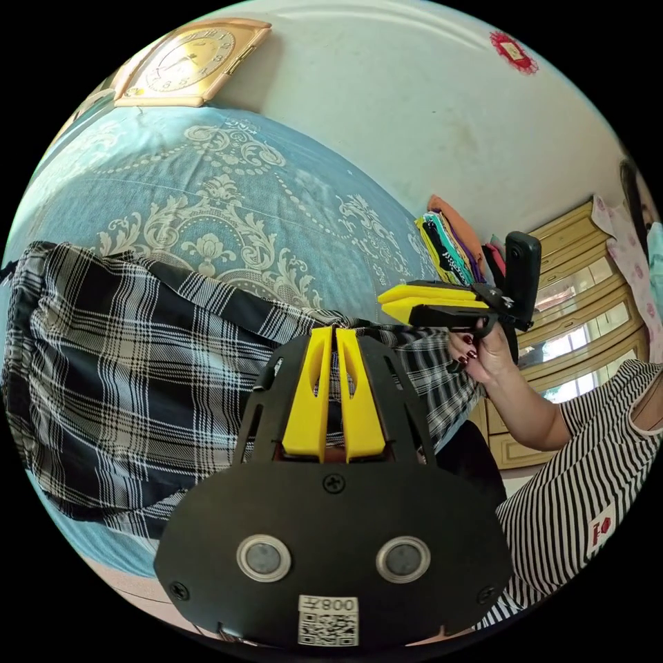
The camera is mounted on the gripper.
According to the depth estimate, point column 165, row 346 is 0.12m from the camera.
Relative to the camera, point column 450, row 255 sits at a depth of 0.75m.
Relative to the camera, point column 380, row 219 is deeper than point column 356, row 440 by 0.48m.
